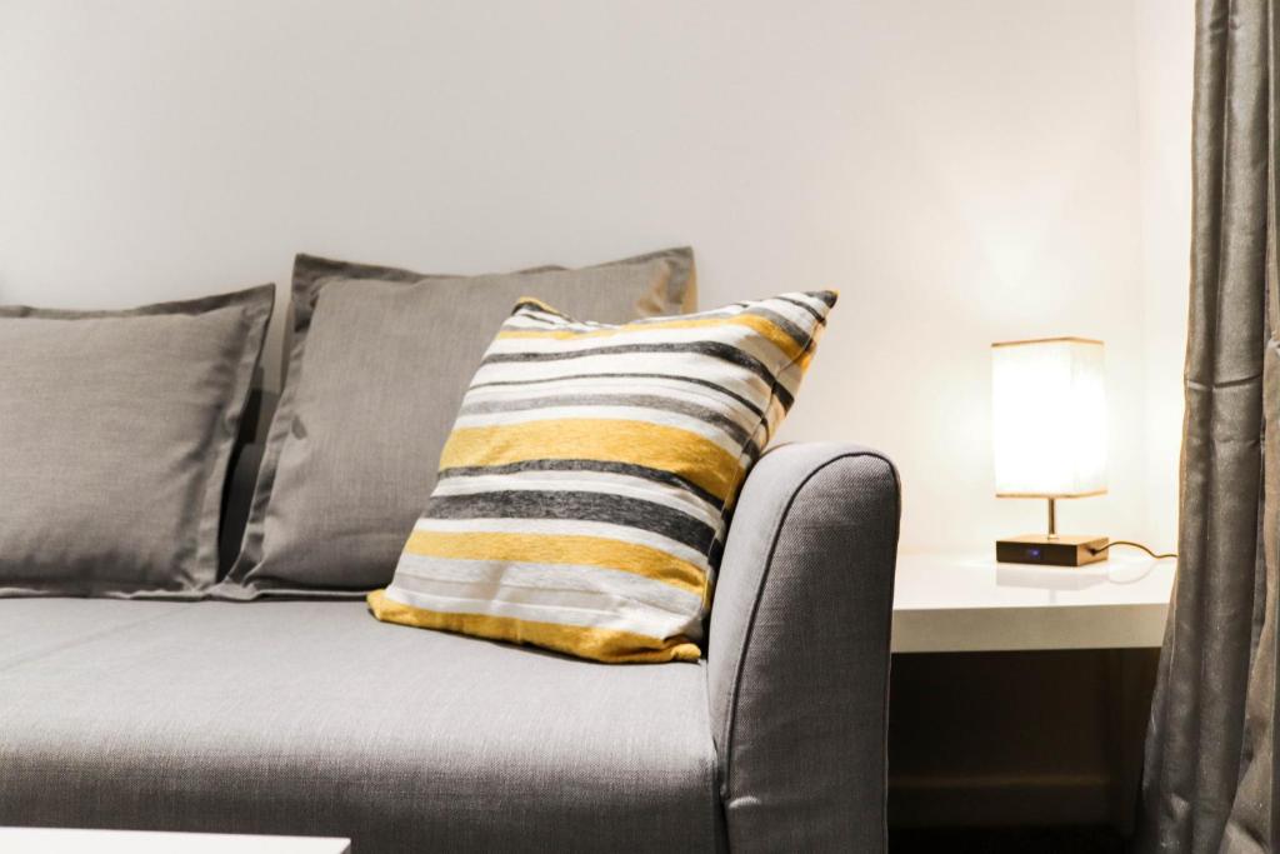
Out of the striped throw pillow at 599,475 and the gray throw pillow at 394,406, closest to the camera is the striped throw pillow.
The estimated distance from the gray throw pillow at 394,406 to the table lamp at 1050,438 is 0.8m.
